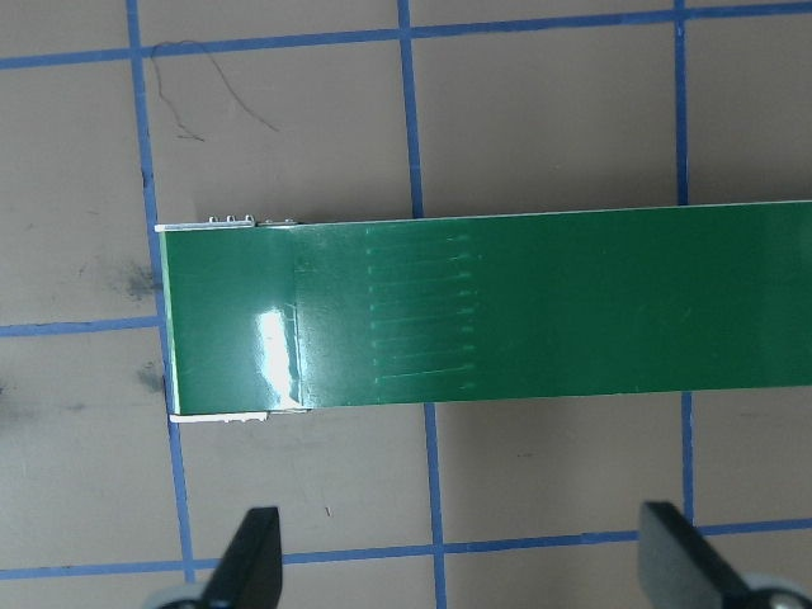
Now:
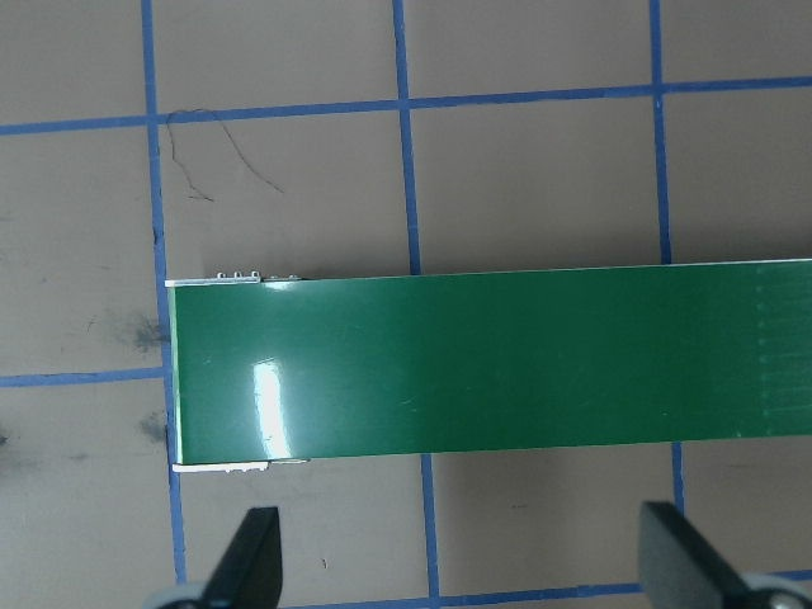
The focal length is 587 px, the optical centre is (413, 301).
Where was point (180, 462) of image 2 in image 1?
[178, 412]
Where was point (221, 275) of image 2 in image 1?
[213, 220]
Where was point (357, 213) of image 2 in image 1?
[356, 153]
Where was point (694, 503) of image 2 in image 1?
[702, 451]
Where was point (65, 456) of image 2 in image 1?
[62, 406]
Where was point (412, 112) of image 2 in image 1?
[414, 42]
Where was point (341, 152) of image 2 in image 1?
[338, 87]
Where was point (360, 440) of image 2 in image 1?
[362, 390]
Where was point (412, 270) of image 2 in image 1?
[415, 213]
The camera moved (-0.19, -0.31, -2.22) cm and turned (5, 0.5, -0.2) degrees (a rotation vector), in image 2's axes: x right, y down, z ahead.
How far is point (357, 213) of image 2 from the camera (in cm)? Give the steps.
In image 1: (356, 153)
Lens distortion: small
Without the rotation = (356, 153) rotated by (-5, -0.5, 0.2) degrees = (352, 206)
Shift in y = 206 - 213 = -7 px, too small to triangulate
Depth ~ 56.2 cm
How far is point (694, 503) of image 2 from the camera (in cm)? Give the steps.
In image 1: (702, 451)
Lens distortion: small
Without the rotation = (702, 451) rotated by (-5, -0.5, 0.2) degrees = (703, 507)
Shift in x = 703 - 694 = 9 px, too small to triangulate
Depth ~ 56.4 cm
